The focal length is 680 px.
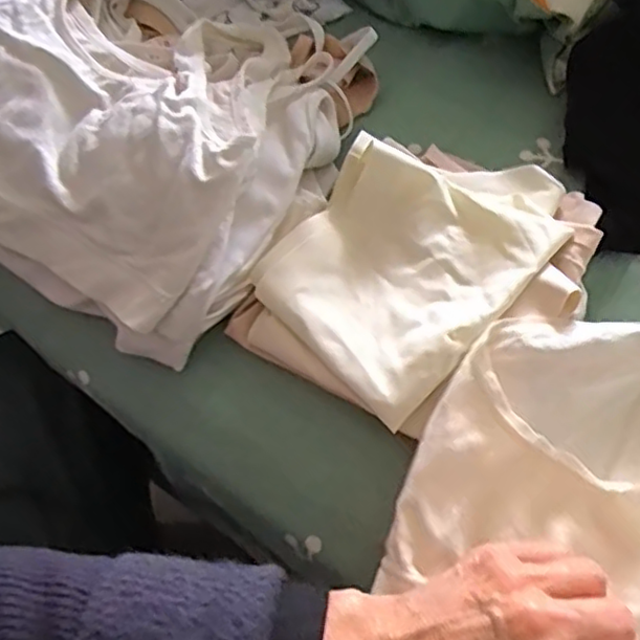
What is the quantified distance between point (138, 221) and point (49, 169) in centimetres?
7.6

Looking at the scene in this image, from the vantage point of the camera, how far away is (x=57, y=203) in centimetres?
43.4

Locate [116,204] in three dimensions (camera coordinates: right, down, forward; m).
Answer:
(-0.117, -0.069, 0.412)

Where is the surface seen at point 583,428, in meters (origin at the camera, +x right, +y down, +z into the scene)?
(0.146, 0.060, 0.362)

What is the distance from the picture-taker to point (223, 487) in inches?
16.59

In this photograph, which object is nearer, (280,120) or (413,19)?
(280,120)

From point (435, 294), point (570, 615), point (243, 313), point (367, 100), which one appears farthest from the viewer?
point (367, 100)

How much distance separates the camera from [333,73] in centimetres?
46.0

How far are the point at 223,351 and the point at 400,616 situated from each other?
0.195 meters

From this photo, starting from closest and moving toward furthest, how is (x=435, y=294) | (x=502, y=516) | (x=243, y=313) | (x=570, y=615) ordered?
(x=570, y=615) < (x=502, y=516) < (x=435, y=294) < (x=243, y=313)

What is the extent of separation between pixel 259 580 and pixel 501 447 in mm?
134

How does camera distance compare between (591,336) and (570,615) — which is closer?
(570,615)

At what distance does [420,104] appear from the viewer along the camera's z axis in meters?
0.472

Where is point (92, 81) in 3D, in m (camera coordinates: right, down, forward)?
(-0.144, -0.155, 0.446)

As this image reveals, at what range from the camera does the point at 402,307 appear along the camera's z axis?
0.393 metres

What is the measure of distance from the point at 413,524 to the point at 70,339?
259 mm

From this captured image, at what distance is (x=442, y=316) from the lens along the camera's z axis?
37.5 cm

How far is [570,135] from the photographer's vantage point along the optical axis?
429 mm

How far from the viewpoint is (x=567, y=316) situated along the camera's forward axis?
1.173 ft

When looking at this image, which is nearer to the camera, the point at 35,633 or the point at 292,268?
the point at 35,633

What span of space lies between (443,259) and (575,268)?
76 millimetres

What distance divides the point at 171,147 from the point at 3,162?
0.119m

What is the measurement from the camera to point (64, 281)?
1.443ft
